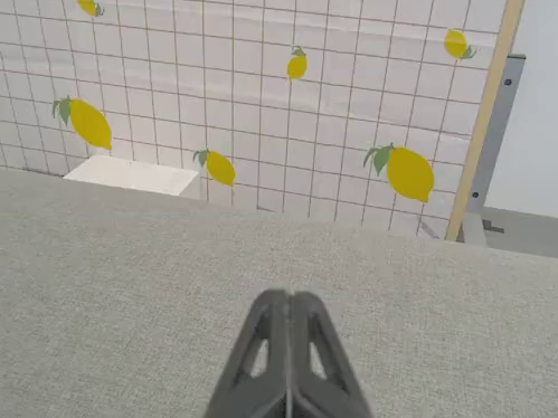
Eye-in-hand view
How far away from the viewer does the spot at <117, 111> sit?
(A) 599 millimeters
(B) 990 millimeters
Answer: B
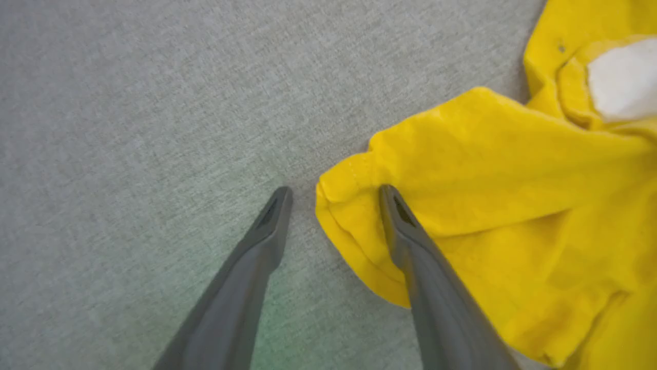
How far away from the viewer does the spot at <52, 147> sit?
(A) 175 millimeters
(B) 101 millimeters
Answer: B
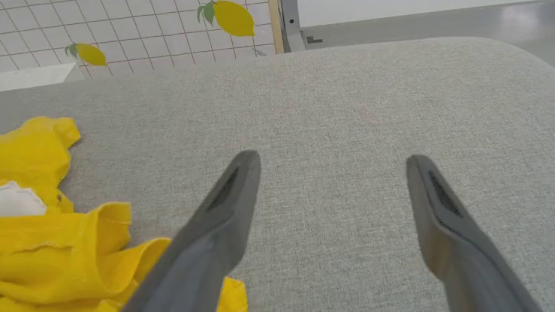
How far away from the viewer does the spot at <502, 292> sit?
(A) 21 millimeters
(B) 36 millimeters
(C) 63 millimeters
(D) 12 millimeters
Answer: C
